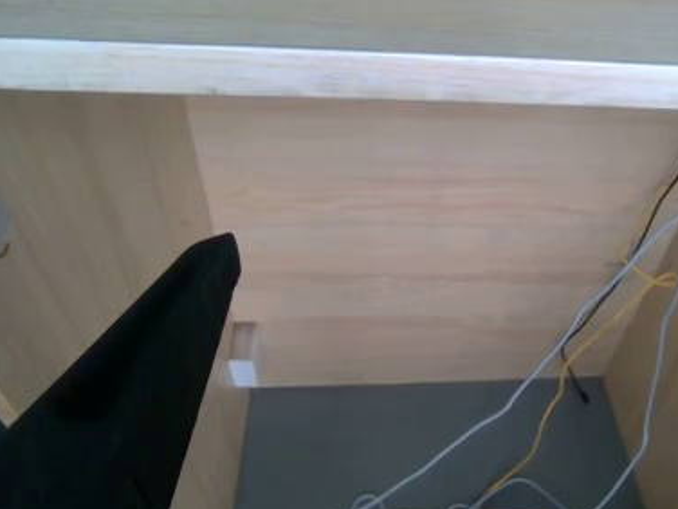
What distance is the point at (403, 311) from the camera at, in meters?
1.06 meters

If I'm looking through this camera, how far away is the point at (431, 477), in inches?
43 inches

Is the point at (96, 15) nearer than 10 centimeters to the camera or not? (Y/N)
N

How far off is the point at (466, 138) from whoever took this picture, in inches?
32 inches

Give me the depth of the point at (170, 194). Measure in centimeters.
72 centimeters

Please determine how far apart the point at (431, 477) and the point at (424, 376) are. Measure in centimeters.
20 centimeters

